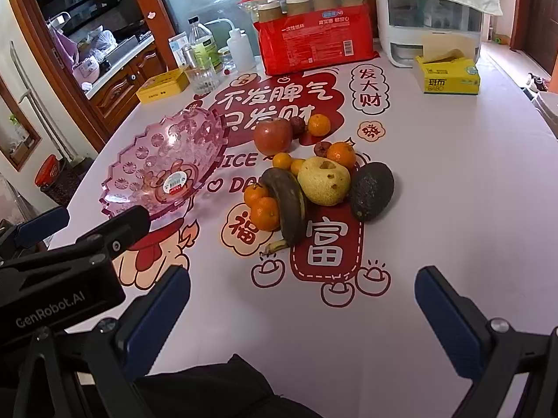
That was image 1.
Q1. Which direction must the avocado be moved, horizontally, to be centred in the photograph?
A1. Left.

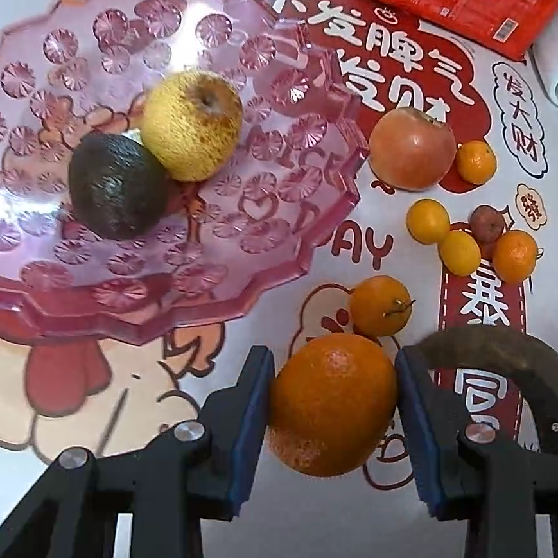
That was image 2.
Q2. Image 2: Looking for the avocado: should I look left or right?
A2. Left.

